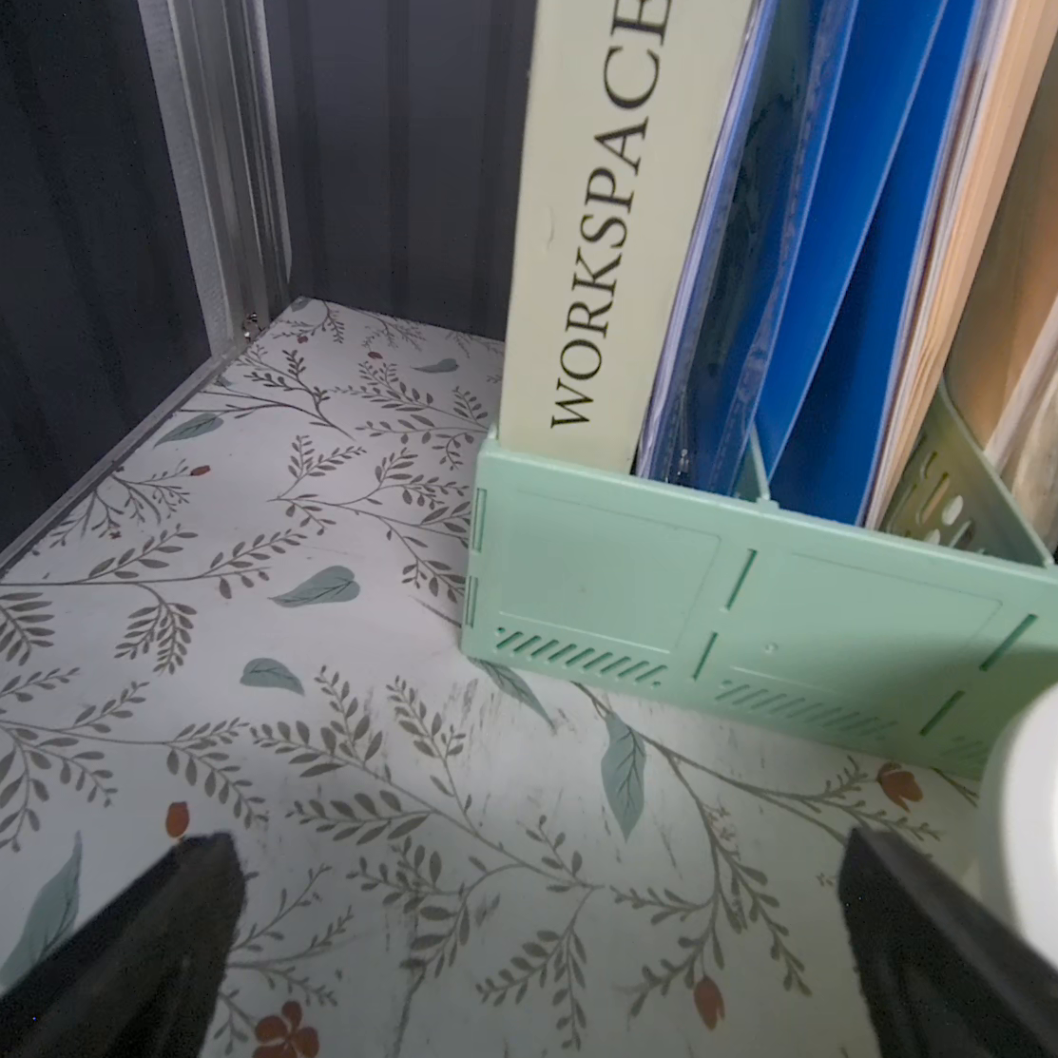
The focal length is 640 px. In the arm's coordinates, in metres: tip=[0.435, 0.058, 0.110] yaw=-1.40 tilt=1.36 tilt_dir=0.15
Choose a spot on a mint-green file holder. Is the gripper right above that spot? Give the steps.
Mint-green file holder: at (884, 644)
Going straight down, the gripper lands at: (482, 1057)
Offset right in the image ≈ 0.115 m
Offset up in the image ≈ 0.086 m
Image right, in the arm's axes = (cos(yaw), sin(yaw)) = (cos(-1.40), sin(-1.40)) = (0.170, -0.985)
Image up, in the arm's axes = (-sin(yaw), cos(yaw)) = (0.985, 0.170)
Move = offset right × image right + offset up × image up = 0.115 × (0.170, -0.985) + 0.086 × (0.985, 0.170) = (0.104, -0.099) m
New position = tip + move = (0.435, 0.058) + (0.104, -0.099) = (0.539, -0.041) m
Distance to move = √(0.104² + (-0.099)²) = 0.144 m
Lined up (within 0.02 m)? 0.144 ≥ 0.02, so no
